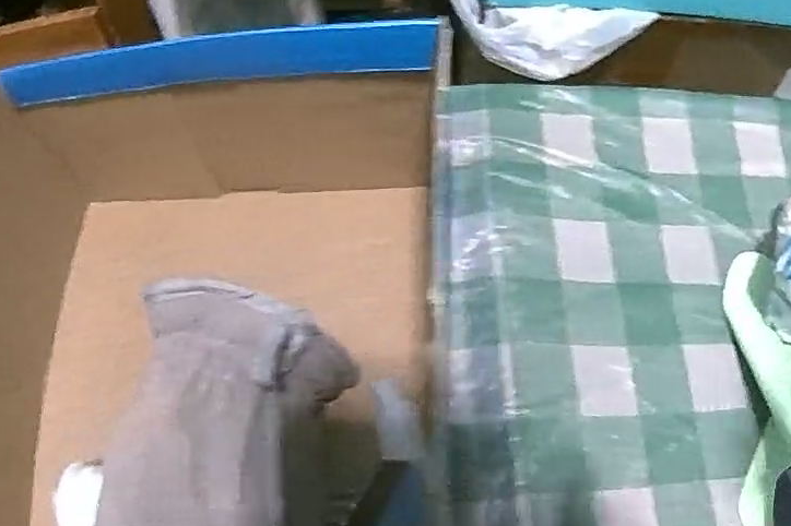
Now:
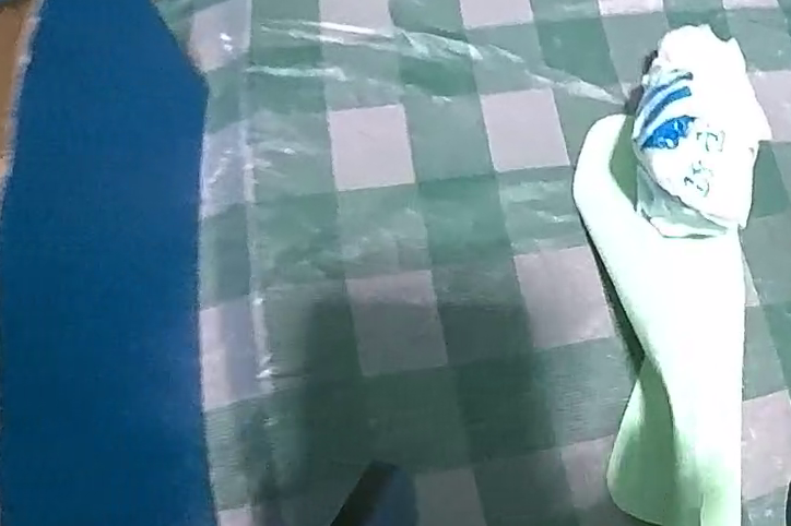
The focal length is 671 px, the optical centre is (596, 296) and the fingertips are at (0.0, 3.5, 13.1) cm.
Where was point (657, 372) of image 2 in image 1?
[777, 435]
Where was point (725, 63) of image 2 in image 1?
out of view
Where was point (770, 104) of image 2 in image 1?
out of view
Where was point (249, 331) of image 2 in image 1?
[498, 371]
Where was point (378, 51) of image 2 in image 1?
[586, 178]
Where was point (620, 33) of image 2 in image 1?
[755, 190]
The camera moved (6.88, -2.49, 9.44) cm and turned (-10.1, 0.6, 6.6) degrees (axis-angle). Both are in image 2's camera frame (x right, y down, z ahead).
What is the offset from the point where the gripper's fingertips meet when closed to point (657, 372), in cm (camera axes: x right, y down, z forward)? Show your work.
Match in image 1: (777, 435)
Lens distortion: too large to triangulate
Estimated depth ≈ 23.3 cm
Right of the camera = (x − centre x) × depth / focal length = (657 − 596) × 23.3 / 671 = 2.1 cm
Down from the camera = (y − centre y) × depth / focal length = (372 − 296) × 23.3 / 671 = 2.6 cm
From the fingertips = (right, down, depth) − fingertips = (2.1, 2.6, 23.3) − (0.0, 3.5, 13.1) = (2.1, -0.9, 10.2) cm
Would closing now pinch that exact spot? no
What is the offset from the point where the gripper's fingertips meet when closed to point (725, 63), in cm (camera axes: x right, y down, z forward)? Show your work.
Match in image 1: out of view, so can't triangulate
Estimated depth ≈ 24.2 cm
Right of the camera ≈ 4.9 cm
Down from the camera ≈ -8.9 cm
From the fingertips = (right, down, depth) − fingertips = (4.9, -8.9, 24.2) − (0.0, 3.5, 13.1) = (4.9, -12.4, 11.1) cm
Would closing now pinch that exact spot? no
